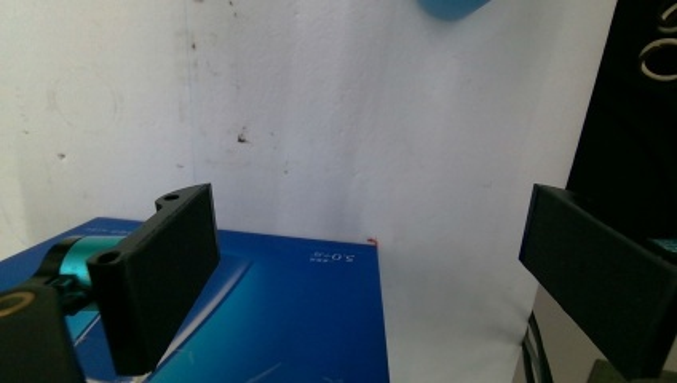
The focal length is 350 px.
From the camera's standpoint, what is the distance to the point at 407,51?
246mm

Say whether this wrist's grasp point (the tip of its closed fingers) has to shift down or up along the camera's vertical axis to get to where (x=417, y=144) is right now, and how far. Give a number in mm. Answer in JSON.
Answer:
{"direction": "up", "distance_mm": 42}

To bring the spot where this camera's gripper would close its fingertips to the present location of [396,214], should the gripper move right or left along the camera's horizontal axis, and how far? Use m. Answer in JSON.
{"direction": "right", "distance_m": 0.038}

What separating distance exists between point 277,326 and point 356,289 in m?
0.061

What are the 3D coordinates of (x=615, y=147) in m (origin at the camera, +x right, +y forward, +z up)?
(0.232, 0.285, 0.036)

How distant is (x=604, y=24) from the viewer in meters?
0.234

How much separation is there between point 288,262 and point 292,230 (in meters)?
0.042

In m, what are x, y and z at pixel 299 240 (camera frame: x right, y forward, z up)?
(-0.031, 0.286, -0.041)

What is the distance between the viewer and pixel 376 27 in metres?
0.243

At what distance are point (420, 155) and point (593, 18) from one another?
146 mm

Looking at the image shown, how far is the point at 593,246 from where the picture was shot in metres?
0.076

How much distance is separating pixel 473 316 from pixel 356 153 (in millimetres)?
178

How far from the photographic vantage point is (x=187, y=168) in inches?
11.01

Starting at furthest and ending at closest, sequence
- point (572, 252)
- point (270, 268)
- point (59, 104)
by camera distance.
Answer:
point (59, 104), point (270, 268), point (572, 252)

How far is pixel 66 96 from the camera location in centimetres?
27.0

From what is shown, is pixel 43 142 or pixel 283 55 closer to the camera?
pixel 283 55

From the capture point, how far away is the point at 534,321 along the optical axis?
0.986 ft

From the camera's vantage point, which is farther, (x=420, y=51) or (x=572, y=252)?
(x=420, y=51)

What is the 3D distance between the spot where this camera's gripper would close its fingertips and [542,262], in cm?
5.1

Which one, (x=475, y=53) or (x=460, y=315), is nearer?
(x=475, y=53)

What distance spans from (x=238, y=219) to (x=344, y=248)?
0.091 meters

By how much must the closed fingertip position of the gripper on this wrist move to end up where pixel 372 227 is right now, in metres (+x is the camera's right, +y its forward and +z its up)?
(0.019, 0.172, -0.024)

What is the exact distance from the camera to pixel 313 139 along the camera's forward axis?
26.7 cm

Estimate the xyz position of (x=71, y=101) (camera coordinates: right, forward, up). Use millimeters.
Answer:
(-210, 270, 71)

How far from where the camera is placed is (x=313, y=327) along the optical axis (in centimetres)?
18.8

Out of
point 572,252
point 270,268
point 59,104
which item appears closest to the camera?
point 572,252

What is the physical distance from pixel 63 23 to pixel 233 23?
0.129 metres
